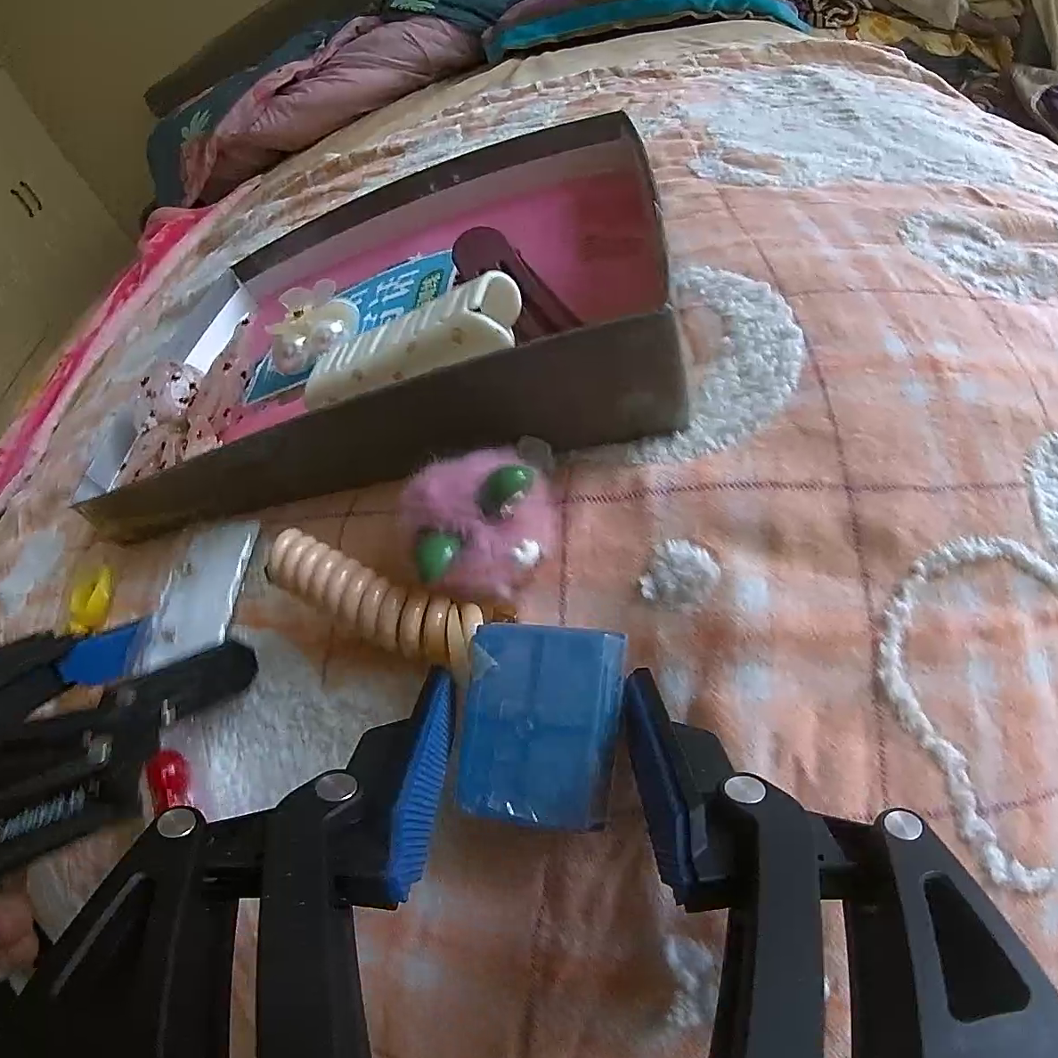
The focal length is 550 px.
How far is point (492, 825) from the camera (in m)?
0.117
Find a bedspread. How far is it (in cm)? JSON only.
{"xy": [942, 544], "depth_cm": 10.9}
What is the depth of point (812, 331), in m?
0.150
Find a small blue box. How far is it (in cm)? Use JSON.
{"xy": [546, 688], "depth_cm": 10.3}
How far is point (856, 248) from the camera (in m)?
0.166
